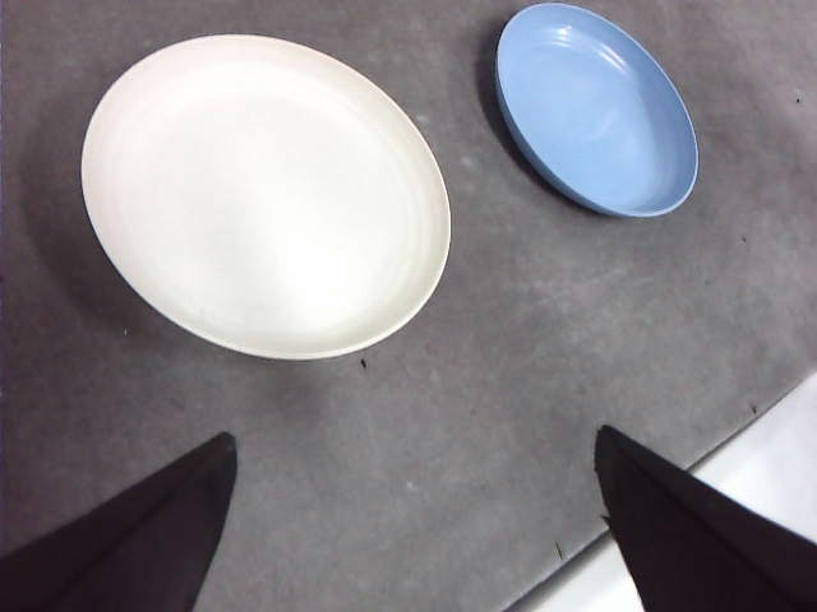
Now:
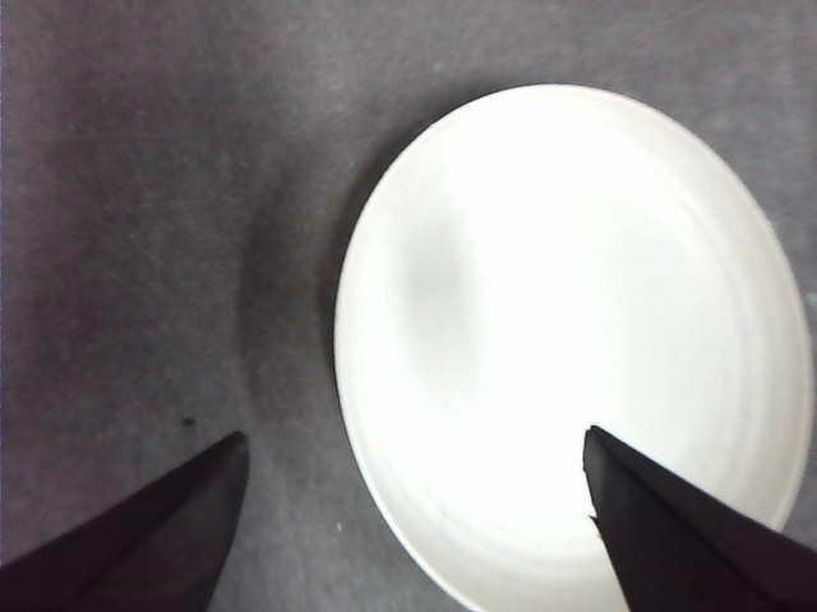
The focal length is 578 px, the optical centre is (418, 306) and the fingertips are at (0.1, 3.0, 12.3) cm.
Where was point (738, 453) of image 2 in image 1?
[418, 254]
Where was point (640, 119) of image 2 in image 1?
[303, 56]
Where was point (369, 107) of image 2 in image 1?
[99, 74]
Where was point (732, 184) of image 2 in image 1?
[378, 92]
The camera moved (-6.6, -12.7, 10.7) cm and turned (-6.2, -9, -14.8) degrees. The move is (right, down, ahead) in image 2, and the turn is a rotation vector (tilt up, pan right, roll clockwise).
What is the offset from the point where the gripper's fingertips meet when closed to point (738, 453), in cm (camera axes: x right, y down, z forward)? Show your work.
In image 1: (418, 254)
Lens distortion: small
Without the rotation = (418, 254) rotated by (6.2, 9, 14.8) degrees = (531, 203)
Disparity in y = 203 - 453 = -250 px
Pixels from centre = 203 - 306 = -103 px
Depth = (focal length × move down - pixels from centre × move ahead) / disparity = (578 × (-12.7) - (-103) × 10.7) / (-250) = (-7340.6 - (-1102.1)) / (-250) = -6238.5 / (-250) = 25.0 cm
Right of the camera ≈ 13.7 cm
Down from the camera ≈ 6.3 cm
Offset = (right, down, depth) - fingertips = (13.7, 6.3, 25.0) - (0.1, 3.0, 12.3) = (13.6, 3.3, 12.7) cm
Between the fingers? no
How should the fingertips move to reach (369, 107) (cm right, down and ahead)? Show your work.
In image 1: (99, 74)
Lens distortion: small
Without the rotation = (99, 74) rotated by (6.2, 9, 14.8) degrees = (269, -47)
Disparity in y = -47 - 107 = -154 px
Pixels from centre = -47 - 306 = -353 px
Depth = (focal length × move down - pixels from centre × move ahead) / disparity = (578 × (-12.7) - (-353) × 10.7) / (-154) = (-7340.6 - (-3777.1)) / (-154) = -3563.5 / (-154) = 23.1 cm
Right of the camera = (x - centre x) × depth / focal length = (369 - 418) × 23.1 / 578 = -2.0 cm
Down from the camera = (y - centre y) × depth / focal length = (107 - 306) × 23.1 / 578 = -8.0 cm
Offset = (right, down, depth) - fingertips = (-2.0, -8.0, 23.1) - (0.1, 3.0, 12.3) = (-2.1, -11.0, 10.8) cm
Between the fingers? no
